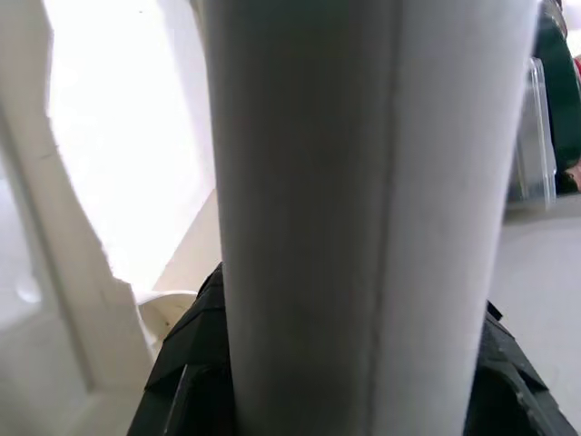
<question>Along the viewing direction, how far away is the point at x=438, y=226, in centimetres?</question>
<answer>The camera is 5.0 cm from the point at x=438, y=226.</answer>
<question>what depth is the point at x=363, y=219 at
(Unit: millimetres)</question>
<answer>I'd say 50 mm.</answer>
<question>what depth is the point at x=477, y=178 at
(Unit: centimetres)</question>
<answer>The camera is 4.9 cm from the point at x=477, y=178.</answer>
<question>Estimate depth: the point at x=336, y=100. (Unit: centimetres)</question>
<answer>Looks like 4.6 cm.</answer>
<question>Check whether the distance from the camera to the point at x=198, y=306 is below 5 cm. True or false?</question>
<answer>false</answer>
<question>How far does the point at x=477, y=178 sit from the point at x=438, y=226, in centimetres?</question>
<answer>About 0.8 cm.</answer>
